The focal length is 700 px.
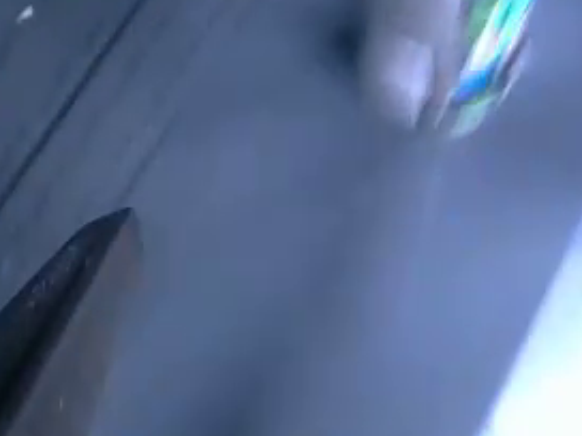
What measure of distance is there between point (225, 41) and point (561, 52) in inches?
5.31

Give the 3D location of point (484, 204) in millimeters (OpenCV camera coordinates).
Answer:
(71, -5, 252)

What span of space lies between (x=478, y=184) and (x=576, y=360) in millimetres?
72

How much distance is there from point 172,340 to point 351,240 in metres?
0.073

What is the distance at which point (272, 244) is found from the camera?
25.4 centimetres

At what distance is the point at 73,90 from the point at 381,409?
0.485ft

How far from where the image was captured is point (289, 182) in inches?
10.32

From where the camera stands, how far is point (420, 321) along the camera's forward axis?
0.238 m

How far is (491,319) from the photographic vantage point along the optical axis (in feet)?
0.772

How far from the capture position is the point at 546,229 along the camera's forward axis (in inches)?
9.67

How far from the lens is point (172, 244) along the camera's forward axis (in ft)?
0.846

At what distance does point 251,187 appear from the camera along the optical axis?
26.3 centimetres

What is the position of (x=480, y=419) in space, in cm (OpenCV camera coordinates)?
(6.3, 6.7, 22.3)

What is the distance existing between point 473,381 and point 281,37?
0.154 meters

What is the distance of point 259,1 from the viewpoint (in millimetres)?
294

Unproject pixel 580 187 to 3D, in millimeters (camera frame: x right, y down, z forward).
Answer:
(107, -12, 251)

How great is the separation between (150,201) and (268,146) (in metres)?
0.048

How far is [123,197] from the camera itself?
0.269 meters
